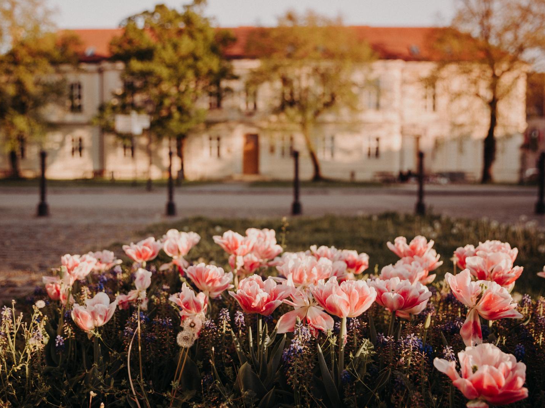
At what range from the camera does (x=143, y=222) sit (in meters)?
8.59

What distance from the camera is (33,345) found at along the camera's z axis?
6.60ft

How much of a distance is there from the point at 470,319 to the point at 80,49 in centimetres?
4064

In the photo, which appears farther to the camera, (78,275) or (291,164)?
(291,164)

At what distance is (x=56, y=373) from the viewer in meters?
1.90

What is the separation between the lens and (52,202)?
13.3 metres

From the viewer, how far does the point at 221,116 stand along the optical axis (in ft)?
118

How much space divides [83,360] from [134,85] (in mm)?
31332

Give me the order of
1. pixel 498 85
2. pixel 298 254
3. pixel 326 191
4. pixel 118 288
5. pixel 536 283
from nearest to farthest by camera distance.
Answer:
pixel 298 254
pixel 118 288
pixel 536 283
pixel 326 191
pixel 498 85

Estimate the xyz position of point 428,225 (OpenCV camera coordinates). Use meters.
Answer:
(2.24, 0.31, 7.20)

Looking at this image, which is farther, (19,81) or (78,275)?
(19,81)

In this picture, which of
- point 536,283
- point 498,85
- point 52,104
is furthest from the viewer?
point 52,104

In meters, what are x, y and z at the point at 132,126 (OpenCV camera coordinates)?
(-5.11, -2.82, 18.08)

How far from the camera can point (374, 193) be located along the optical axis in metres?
19.0

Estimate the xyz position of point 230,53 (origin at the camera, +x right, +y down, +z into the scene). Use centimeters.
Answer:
(-312, -1116, 3685)

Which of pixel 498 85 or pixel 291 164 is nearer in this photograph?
pixel 498 85

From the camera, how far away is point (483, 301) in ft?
4.91

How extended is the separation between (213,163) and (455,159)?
57.2 ft

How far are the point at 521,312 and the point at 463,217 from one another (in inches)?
288

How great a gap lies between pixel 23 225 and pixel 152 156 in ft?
90.6

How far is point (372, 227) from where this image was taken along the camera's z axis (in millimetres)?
7165

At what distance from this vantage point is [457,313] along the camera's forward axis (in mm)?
2392

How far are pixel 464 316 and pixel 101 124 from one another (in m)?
30.6
